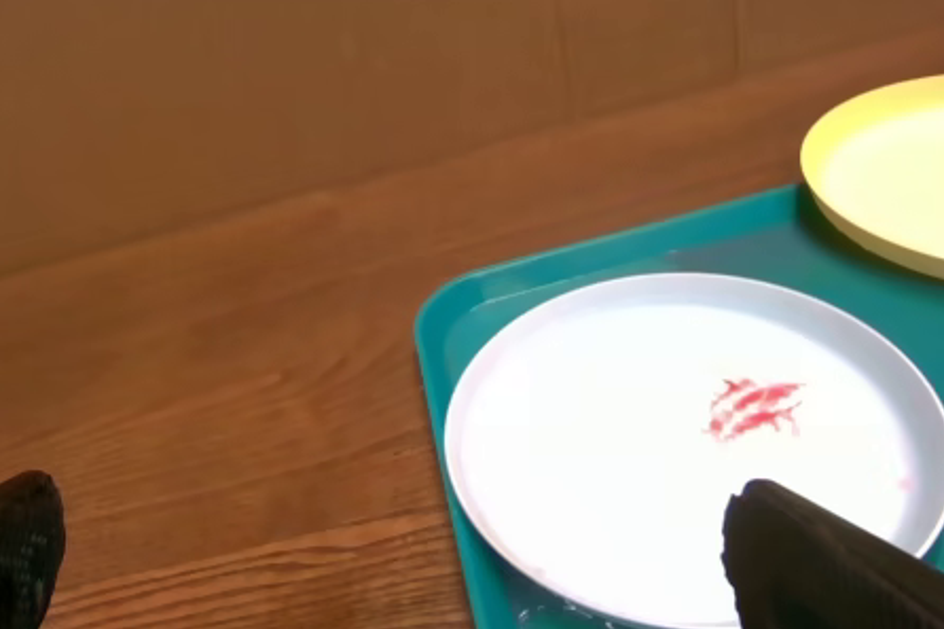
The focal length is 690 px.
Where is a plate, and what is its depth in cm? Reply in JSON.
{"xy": [674, 384], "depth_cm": 31.0}
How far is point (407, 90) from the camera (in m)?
0.587
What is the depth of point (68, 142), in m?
0.592
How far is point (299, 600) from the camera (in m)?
0.273
